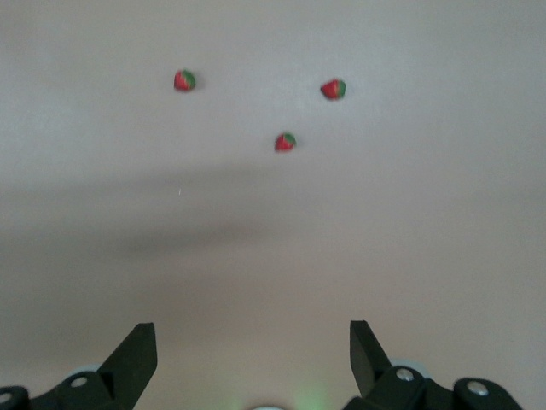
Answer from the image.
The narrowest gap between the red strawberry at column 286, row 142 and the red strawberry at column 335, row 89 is 8.5 cm.
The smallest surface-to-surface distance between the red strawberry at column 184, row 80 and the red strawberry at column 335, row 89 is 20.9 cm.
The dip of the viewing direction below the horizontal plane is 77°.
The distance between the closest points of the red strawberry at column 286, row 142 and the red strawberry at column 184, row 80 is 16.0 cm.
